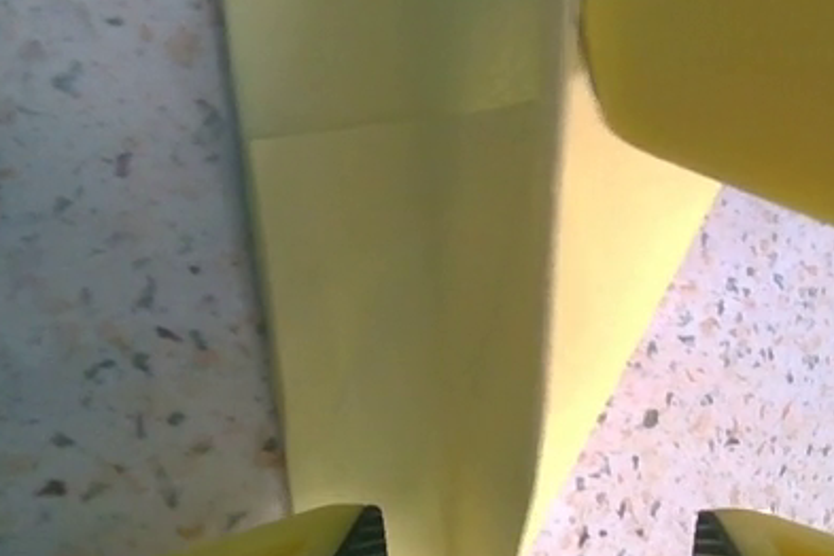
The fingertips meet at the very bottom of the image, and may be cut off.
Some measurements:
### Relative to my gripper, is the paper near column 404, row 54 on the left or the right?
With respect to the fingers, the paper near column 404, row 54 is located on the left.

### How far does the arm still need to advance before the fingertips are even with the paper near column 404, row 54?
The gripper's remaining advance to be level with the paper near column 404, row 54 is 3.9cm.

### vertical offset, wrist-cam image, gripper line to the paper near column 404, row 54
Aligning the fingers with the paper near column 404, row 54, as seen in the wrist camera, takes a vertical move of 4.6cm up.

